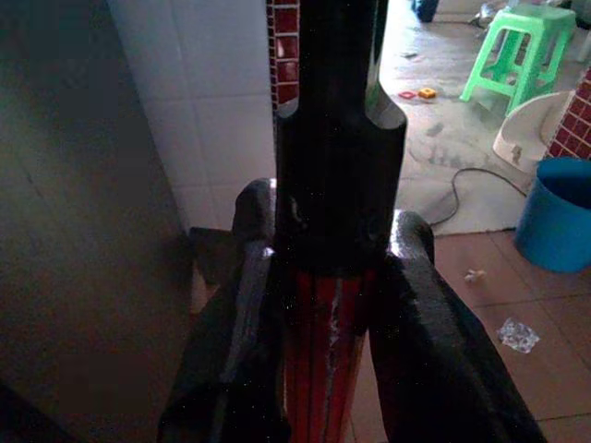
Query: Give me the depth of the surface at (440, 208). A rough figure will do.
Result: 132 cm, roughly.
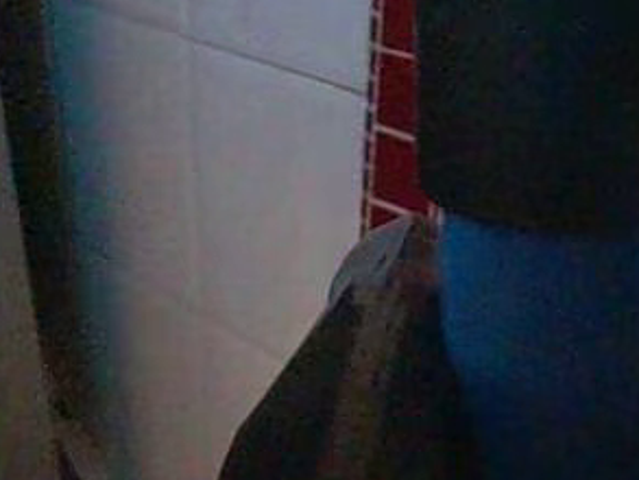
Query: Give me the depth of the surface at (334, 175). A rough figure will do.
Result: 58 cm, roughly.
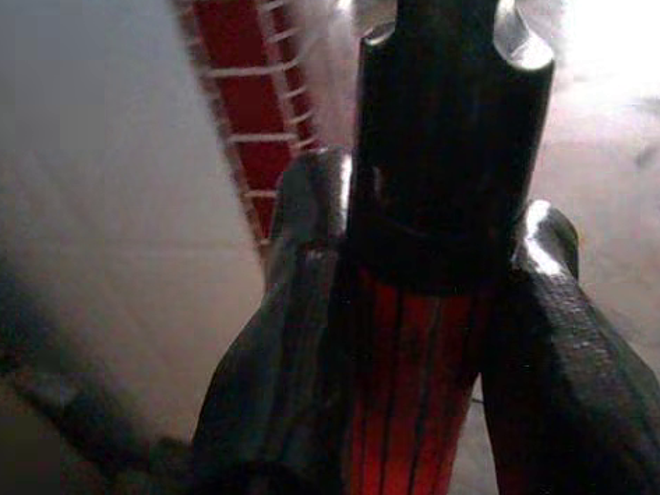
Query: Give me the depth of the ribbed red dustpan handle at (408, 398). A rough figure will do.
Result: 9 cm, roughly.
